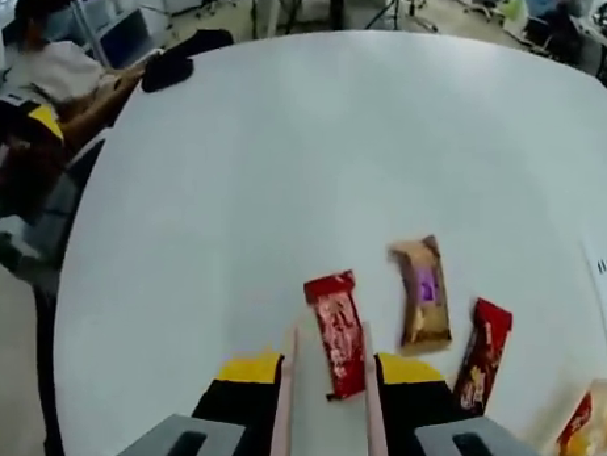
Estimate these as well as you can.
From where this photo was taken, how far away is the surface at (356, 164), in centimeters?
around 24.8 cm
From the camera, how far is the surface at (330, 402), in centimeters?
around 15.7 cm
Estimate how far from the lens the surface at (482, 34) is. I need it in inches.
around 79.3 in
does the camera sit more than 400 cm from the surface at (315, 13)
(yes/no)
no
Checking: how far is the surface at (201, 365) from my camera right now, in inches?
around 7.0 in
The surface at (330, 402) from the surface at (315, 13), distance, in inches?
around 121.1 in
